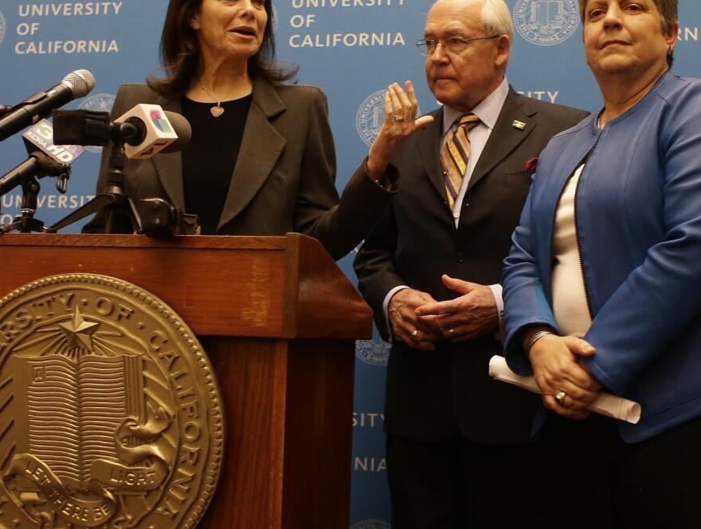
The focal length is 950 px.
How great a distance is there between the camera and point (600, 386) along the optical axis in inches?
65.3

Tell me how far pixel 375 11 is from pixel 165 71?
2.96ft

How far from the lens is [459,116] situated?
2.39 metres

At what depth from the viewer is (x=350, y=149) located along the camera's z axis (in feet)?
9.75

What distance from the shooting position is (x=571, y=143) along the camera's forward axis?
194 cm

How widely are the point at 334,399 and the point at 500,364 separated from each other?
0.34 metres

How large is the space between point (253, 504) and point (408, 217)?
1040mm

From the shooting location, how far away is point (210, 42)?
2338 millimetres

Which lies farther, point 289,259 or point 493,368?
point 493,368

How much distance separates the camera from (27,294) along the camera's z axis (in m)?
1.54

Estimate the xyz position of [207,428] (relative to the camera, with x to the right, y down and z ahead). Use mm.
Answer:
(-215, 248, 1442)

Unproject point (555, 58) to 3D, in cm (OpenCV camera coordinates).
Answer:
(62, -62, 286)

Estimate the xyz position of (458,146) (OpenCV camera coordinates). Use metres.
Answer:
(0.27, -0.29, 2.34)

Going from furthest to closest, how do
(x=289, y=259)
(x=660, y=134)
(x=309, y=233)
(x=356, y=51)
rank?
(x=356, y=51)
(x=309, y=233)
(x=660, y=134)
(x=289, y=259)

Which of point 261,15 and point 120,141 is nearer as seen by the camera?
point 120,141

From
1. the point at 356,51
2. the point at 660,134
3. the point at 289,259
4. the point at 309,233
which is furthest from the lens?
the point at 356,51

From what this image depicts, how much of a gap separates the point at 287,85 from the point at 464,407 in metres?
0.89

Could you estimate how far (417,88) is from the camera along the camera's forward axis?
9.61 feet

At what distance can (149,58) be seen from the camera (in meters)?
3.15

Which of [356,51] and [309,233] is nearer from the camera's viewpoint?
[309,233]

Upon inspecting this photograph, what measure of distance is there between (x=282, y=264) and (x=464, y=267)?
2.83 ft

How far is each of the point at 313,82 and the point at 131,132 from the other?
159cm

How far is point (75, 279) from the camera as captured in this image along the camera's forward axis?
4.98 ft
